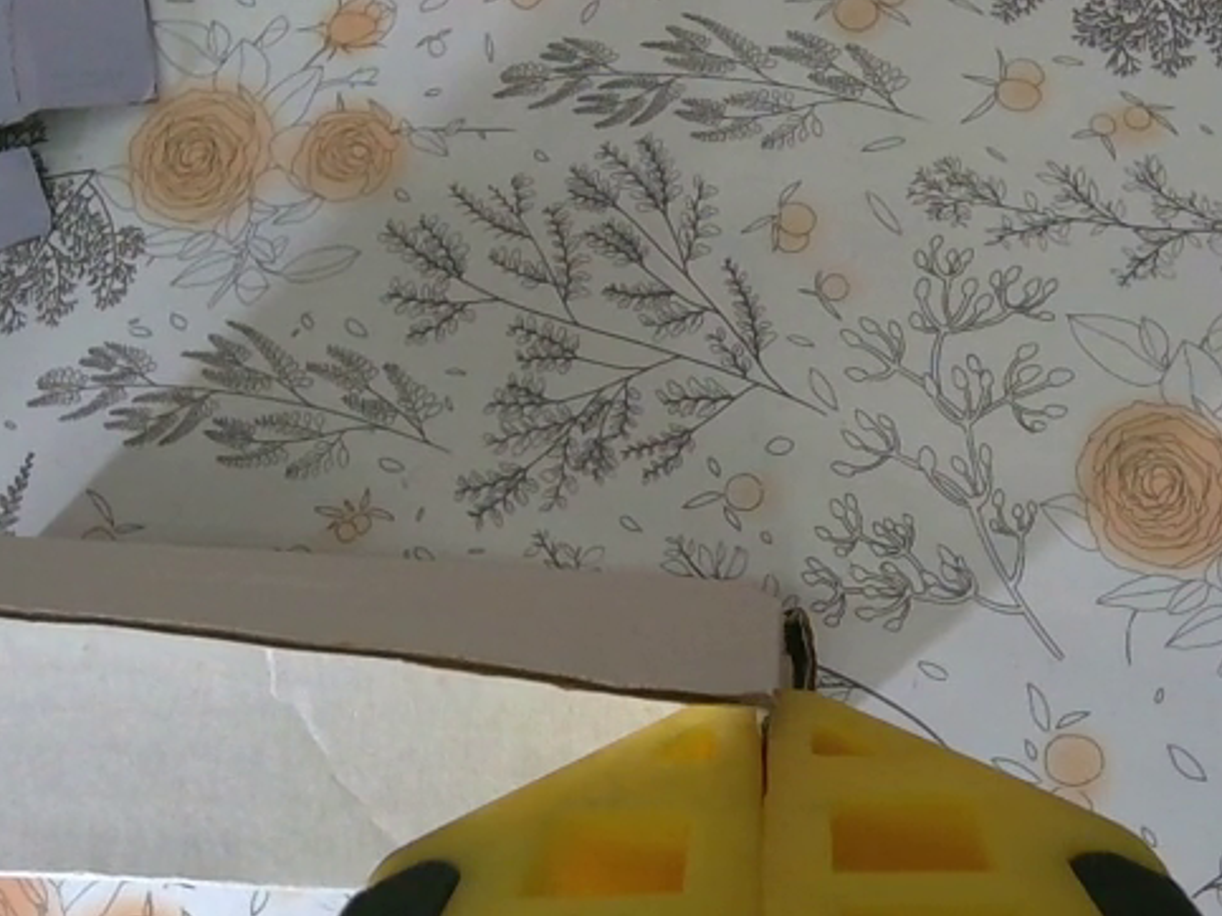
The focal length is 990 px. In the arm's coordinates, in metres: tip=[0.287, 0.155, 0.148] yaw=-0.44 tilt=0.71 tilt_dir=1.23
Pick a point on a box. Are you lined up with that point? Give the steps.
Box: pixel (314, 717)
Where the gripper would land if lowered straight down: (803, 687)
Gap right in the picture: about -0.043 m
Gap up in the picture: about 0.003 m
Picture right, in the arm's axes = (cos(yaw), sin(yaw)) = (cos(-0.44), sin(-0.44)) = (0.905, -0.426)
Picture up, in the arm's axes = (-sin(yaw), cos(yaw)) = (0.426, 0.905)
Move = gap right * picture right + gap up * picture up = -0.043 * (0.905, -0.426) + 0.003 * (0.426, 0.905) = (-0.038, 0.021) m
New position = tip + move = (0.287, 0.155) + (-0.038, 0.021) = (0.249, 0.176) m
Distance to move = sqrt((-0.038)^2 + 0.021^2) = 0.043 m
Lined up (within 0.02 m)? 0.043 >= 0.02, so no
